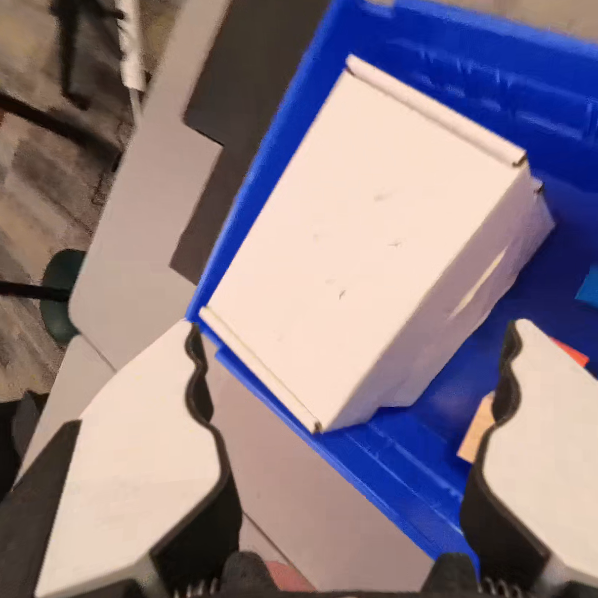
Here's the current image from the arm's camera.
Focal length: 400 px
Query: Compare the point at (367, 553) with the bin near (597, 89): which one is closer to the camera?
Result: The bin near (597, 89).
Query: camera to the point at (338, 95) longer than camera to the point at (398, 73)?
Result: No.
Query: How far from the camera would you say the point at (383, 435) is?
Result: 233 mm.
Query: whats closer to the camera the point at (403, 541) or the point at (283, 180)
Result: The point at (283, 180).
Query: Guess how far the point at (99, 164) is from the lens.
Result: 1817 mm.
